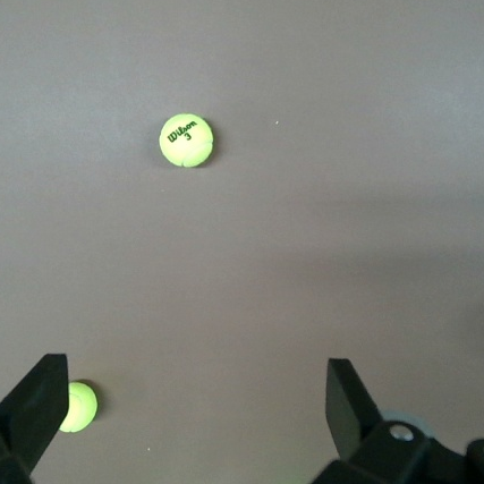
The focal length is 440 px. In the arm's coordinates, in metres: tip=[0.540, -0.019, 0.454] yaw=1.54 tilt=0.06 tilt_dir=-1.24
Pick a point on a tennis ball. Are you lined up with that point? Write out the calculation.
Tennis ball: at (185, 138)
Where the gripper would land: (235, 225)
Error right in the image: about -0.059 m
Error up in the image: about 0.117 m
Image right, in the arm's axes = (cos(yaw), sin(yaw)) = (cos(1.54), sin(1.54)) = (0.031, 1.000)
Image up, in the arm's axes = (-sin(yaw), cos(yaw)) = (-1.000, 0.031)
Move = error right * image right + error up * image up = -0.059 * (0.031, 1.000) + 0.117 * (-1.000, 0.031) = (-0.119, -0.055) m
Target = tip + move = (0.540, -0.019) + (-0.119, -0.055) = (0.421, -0.074) m
Distance to move = sqrt((-0.119)^2 + (-0.055)^2) = 0.131 m
Lined up (within 0.02 m)? 0.131 >= 0.02, so no
